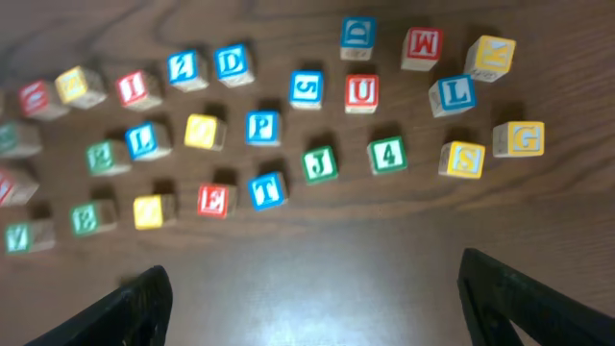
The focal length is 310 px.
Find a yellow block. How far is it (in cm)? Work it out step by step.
Position in the image: (148, 203)
Edge pixels: (147, 196), (149, 228)
Apparent span = √((149 − 147)² + (228 − 196)²) = 32 px
Real span ≈ 3.3 cm
Depth = focal length × real span / apparent span = 310 × 3.3 / 32 = 32.0 cm
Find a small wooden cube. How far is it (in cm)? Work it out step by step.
Position in the image: (20, 135)
Edge pixels: (21, 123), (21, 157)
Apparent span = 157 − 123 = 34 px
Real span ≈ 4.0 cm
Depth = focal length × real span / apparent span = 310 × 4.0 / 34 = 36.5 cm
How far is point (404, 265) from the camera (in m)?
0.317
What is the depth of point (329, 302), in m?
0.325
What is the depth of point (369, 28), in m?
0.294
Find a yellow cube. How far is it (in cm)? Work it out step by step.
Position in the image: (462, 155)
Edge pixels: (459, 177), (464, 142)
Apparent span = √((464 − 459)² + (177 − 142)²) = 35 px
Real span ≈ 3.2 cm
Depth = focal length × real span / apparent span = 310 × 3.2 / 35 = 28.3 cm
